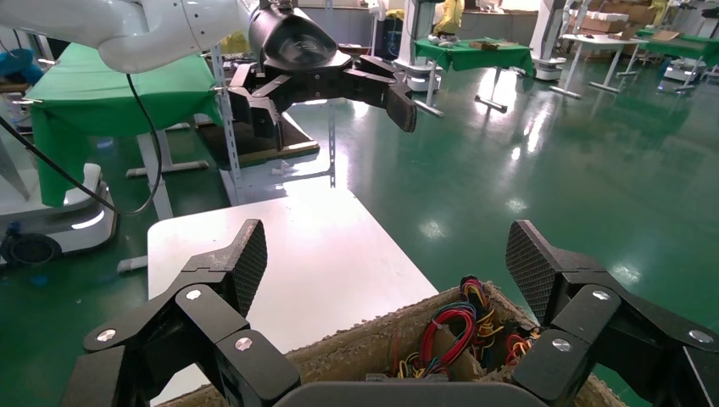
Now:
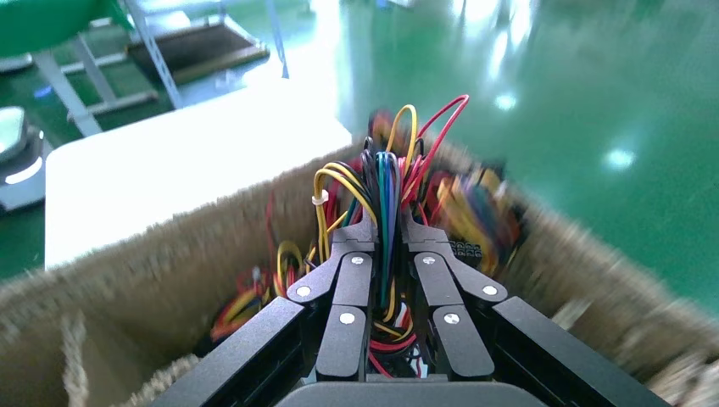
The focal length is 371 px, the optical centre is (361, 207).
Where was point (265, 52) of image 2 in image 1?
[316, 146]
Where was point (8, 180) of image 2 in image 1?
[72, 227]
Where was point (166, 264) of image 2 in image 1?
[328, 363]
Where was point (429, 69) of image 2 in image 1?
[452, 175]
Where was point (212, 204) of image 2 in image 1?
[362, 326]
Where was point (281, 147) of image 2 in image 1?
[344, 249]
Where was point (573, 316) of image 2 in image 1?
out of view
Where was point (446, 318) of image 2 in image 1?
out of view
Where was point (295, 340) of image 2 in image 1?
on the gripper
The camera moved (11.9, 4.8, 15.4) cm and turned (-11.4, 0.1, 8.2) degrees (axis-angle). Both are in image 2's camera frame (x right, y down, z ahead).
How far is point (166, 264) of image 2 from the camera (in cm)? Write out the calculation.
In image 1: (328, 363)
Lens distortion: small
Without the rotation = (328, 363) rotated by (11.4, -0.1, -8.2) degrees = (346, 285)
Shift in x = 346 - 166 = 180 px
Pixels from centre = 346 - 361 = -15 px
Depth = (focal length * move right - pixels from centre * move ahead) / shift = (371 * 11.9 - (-15) * 15.4) / 180 = (4414.9 - (-231)) / 180 = 4645.9 / 180 = 25.8 cm
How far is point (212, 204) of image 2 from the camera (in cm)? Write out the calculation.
In image 1: (362, 326)
Lens distortion: small
Without the rotation = (362, 326) rotated by (11.4, -0.1, -8.2) degrees = (372, 248)
Shift in x = 372 - 212 = 160 px
Pixels from centre = 372 - 361 = 11 px
Depth = (focal length * move right - pixels from centre * move ahead) / shift = (371 * 11.9 - 11 * 15.4) / 160 = (4414.9 - 169.4) / 160 = 4245.5 / 160 = 26.5 cm
